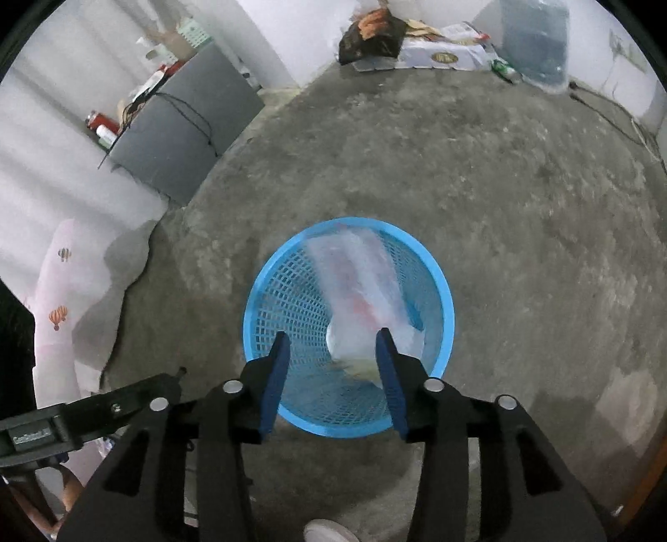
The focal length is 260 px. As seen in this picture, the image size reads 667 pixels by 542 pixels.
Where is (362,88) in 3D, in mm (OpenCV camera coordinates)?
(109, -632, 701)

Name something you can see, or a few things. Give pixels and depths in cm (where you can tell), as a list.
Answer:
- grey cabinet (183, 124): 67.8 cm
- pink-covered table (62, 284)

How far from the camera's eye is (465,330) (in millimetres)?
388

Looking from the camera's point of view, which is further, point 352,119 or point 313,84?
point 313,84

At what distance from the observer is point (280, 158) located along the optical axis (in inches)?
28.31

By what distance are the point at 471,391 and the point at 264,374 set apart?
0.406 meters

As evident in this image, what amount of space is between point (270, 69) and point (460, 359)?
3.764ft

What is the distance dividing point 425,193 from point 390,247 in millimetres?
277

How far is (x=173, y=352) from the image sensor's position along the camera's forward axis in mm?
656

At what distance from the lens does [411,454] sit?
0.354 m

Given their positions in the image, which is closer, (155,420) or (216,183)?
(155,420)

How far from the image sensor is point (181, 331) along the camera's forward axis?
26.19 inches

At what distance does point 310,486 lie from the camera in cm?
39.7

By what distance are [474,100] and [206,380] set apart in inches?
42.03

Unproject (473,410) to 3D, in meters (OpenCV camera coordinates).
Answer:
(0.046, 0.043, 0.064)

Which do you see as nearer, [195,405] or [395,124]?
[195,405]

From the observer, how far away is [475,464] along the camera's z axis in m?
0.302

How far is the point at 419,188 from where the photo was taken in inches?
19.88
